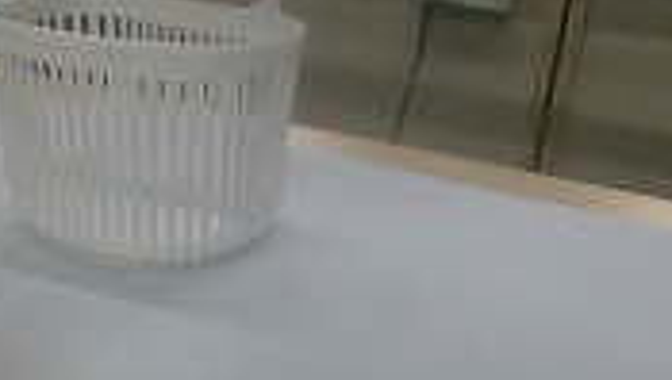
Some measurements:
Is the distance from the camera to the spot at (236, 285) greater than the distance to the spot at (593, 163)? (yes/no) No.
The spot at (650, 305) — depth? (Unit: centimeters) 35.2 cm.
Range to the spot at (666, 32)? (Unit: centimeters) 143.7 cm.
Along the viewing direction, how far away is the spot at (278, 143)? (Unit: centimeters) 36.0 cm.
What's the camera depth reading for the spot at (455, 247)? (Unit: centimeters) 38.9 cm.
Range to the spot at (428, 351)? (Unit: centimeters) 30.6 cm.
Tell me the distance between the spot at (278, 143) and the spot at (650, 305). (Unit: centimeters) 17.1 cm.
